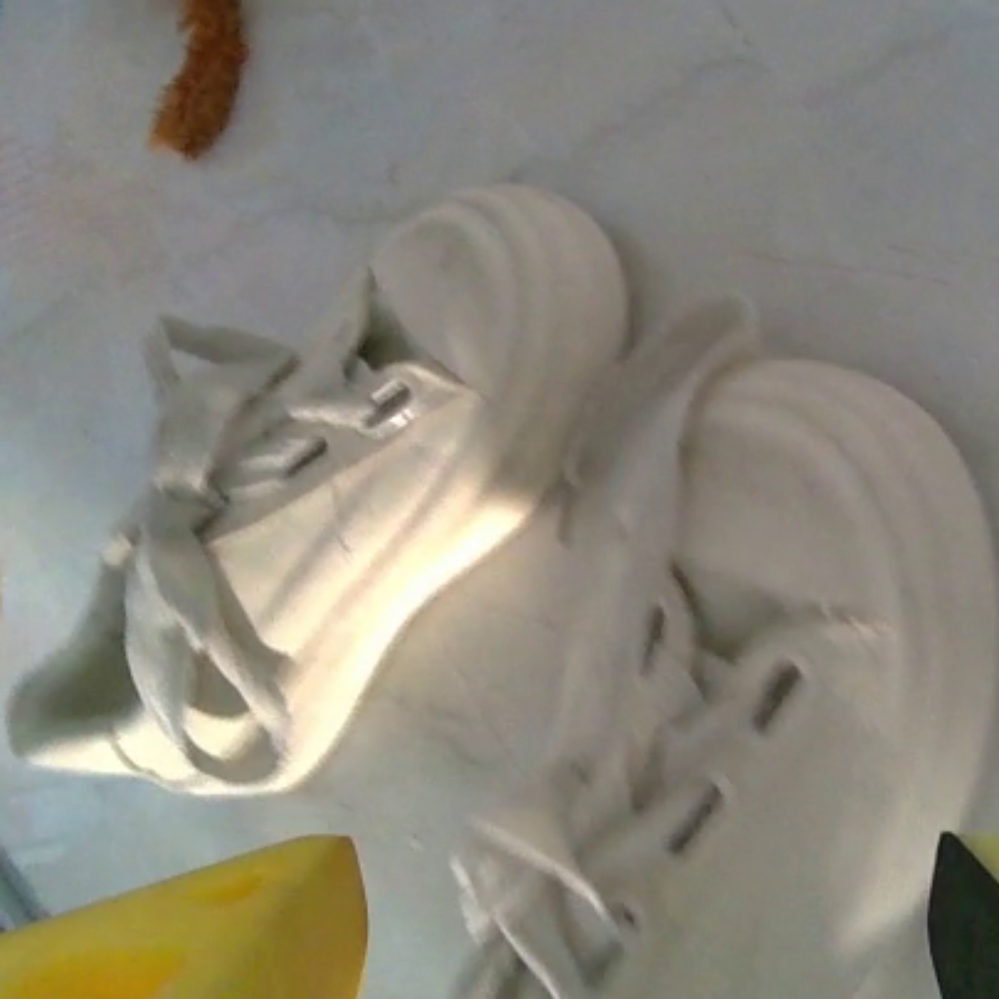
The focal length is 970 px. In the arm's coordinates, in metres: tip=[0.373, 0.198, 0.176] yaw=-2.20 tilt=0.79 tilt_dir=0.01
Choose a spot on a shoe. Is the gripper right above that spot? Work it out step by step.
Shoe: pixel (334, 479)
Going straight down, the gripper lands at: (980, 756)
Error right in the image ≈ -0.170 m
Error up in the image ≈ 0.075 m
Image right, in the arm's axes = (cos(yaw), sin(yaw)) = (cos(-2.20), sin(-2.20)) = (-0.589, -0.808)
Image up, in the arm's axes = (-sin(yaw), cos(yaw)) = (0.808, -0.589)
Move = error right × image right + error up × image up = -0.170 × (-0.589, -0.808) + 0.075 × (0.808, -0.589) = (0.161, 0.093) m
Target = tip + move = (0.373, 0.198) + (0.161, 0.093) = (0.534, 0.291) m
Distance to move = √(0.161² + 0.093²) = 0.186 m
Lined up (within 0.02 m)? 0.186 ≥ 0.02, so no
